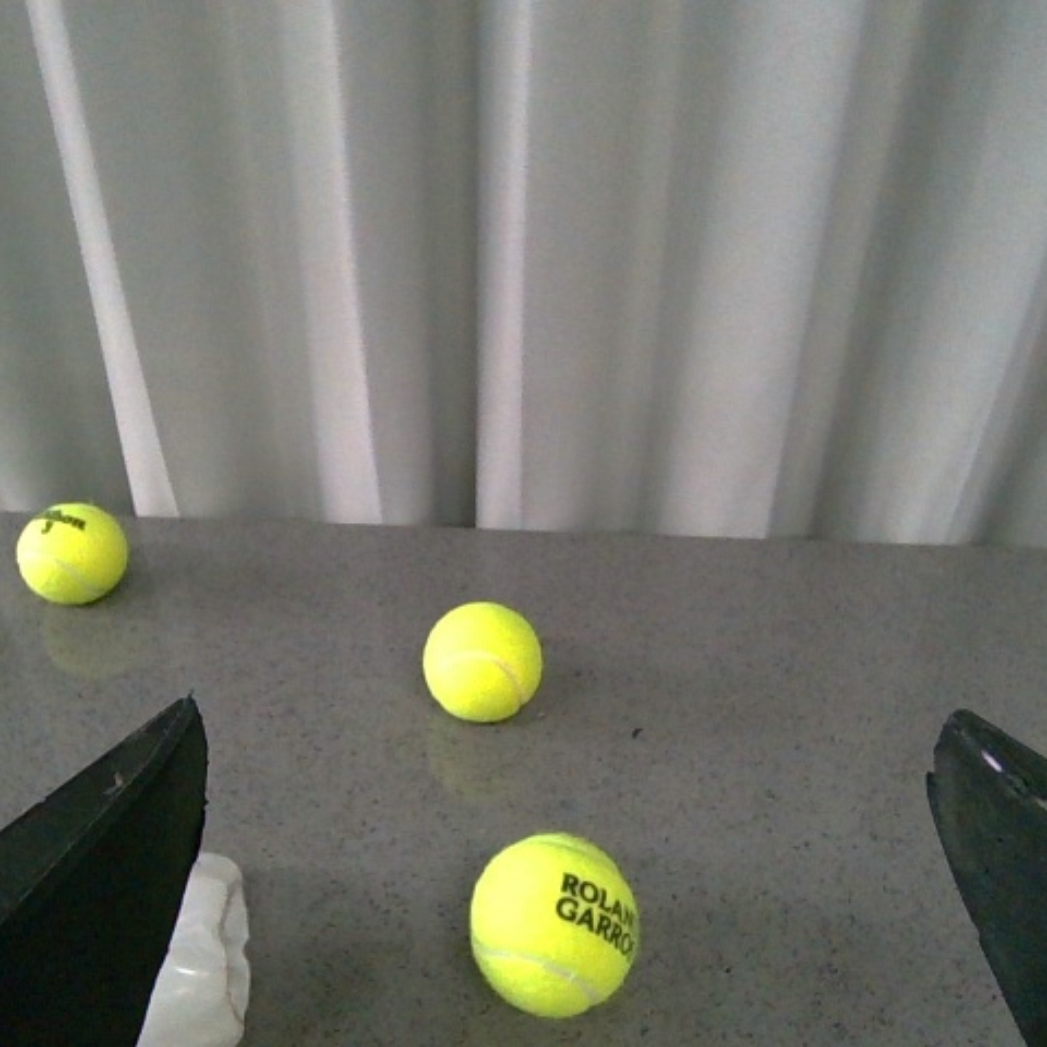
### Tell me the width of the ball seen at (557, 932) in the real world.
66 mm

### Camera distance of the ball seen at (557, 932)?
329 mm

